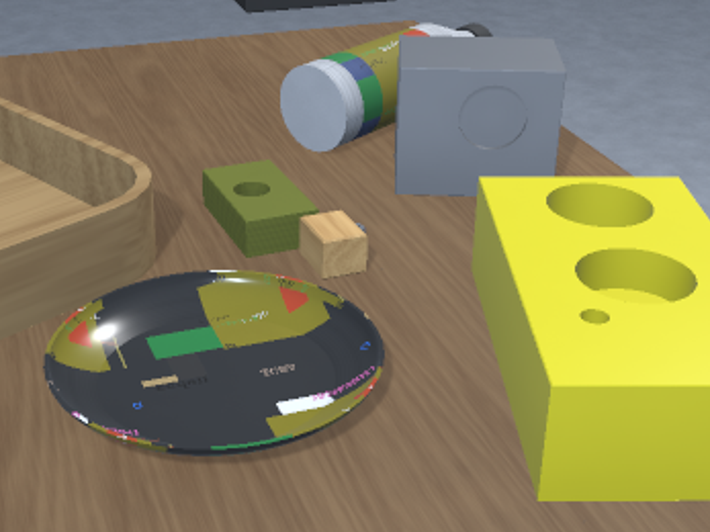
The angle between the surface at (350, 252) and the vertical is 0 degrees.
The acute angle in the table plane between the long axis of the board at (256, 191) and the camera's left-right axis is 66 degrees.
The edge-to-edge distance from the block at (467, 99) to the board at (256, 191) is 0.060m.
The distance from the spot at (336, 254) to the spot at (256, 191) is 0.076m.
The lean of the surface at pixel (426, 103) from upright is 0 degrees.
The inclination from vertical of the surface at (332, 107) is 1 degree.
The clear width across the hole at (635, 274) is 0.045m.
